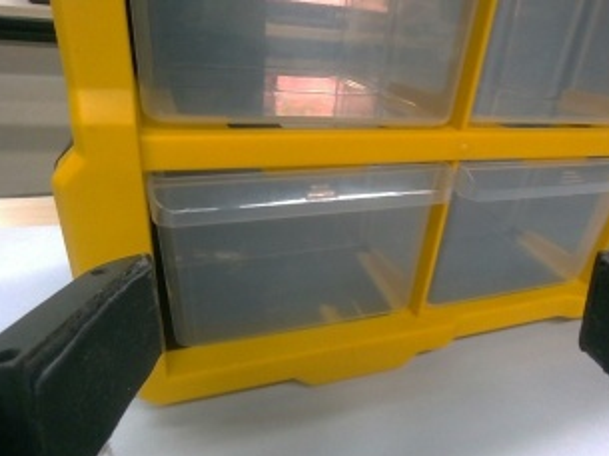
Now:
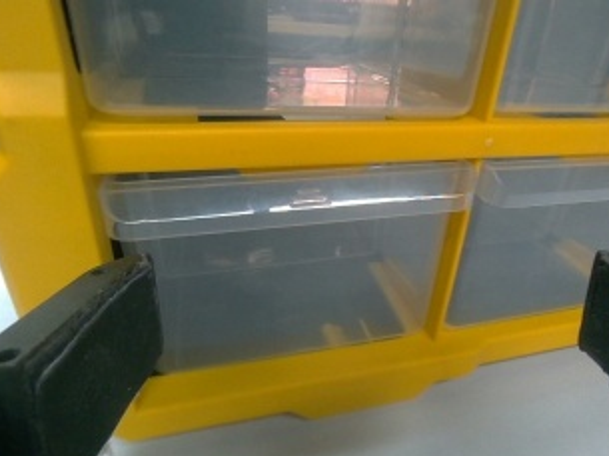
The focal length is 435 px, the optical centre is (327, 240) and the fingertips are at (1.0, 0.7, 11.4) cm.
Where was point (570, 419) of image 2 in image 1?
[532, 381]
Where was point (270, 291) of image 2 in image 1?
[280, 273]
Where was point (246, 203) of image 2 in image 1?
[270, 196]
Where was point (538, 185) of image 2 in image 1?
[504, 182]
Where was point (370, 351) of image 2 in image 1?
[362, 325]
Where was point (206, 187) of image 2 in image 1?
[237, 183]
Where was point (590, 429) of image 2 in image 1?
[548, 389]
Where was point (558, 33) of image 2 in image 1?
[518, 55]
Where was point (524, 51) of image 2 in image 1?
[491, 70]
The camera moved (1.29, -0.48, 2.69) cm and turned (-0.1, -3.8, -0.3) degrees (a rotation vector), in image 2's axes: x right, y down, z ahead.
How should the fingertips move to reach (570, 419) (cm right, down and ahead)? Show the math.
Match in image 1: (532, 381)
Lens distortion: small
Without the rotation = (532, 381) rotated by (0.1, 3.8, 0.3) degrees = (568, 386)
Disparity in y = 386 - 419 = -33 px
Pixels from centre = 386 - 240 = 146 px
Depth = (focal length · move down - pixels from centre · move ahead) / disparity = (435 · (-0.48) - 146 · 2.69) / (-33) = (-208.8 - 392.74) / (-33) = -601.54 / (-33) = 18.2 cm
Right of the camera ≈ 10.3 cm
Down from the camera ≈ 7.6 cm
Offset = (right, down, depth) - fingertips = (10.3, 7.6, 18.2) - (1.0, 0.7, 11.4) = (9.3, 6.9, 6.8) cm
Between the fingers? no
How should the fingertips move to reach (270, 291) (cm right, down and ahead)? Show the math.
Match in image 1: (280, 273)
Lens distortion: small
Without the rotation = (280, 273) rotated by (0.1, 3.8, 0.3) degrees = (309, 272)
Disparity in x = 309 - 270 = 39 px
Pixels from centre = 309 - 327 = -18 px
Depth = (focal length · move right - pixels from centre · move ahead) / disparity = (435 · 1.29 - (-18) · 2.69) / 39 = (561.15 - (-48.42)) / 39 = 609.57 / 39 = 15.6 cm
Right of the camera = (x - centre x) · depth / focal length = (270 - 327) · 15.6 / 435 = -2.0 cm
Down from the camera = (y - centre y) · depth / focal length = (291 - 240) · 15.6 / 435 = 1.8 cm
Offset = (right, down, depth) - fingertips = (-2.0, 1.8, 15.6) - (1.0, 0.7, 11.4) = (-3.0, 1.1, 4.2) cm
Between the fingers? no
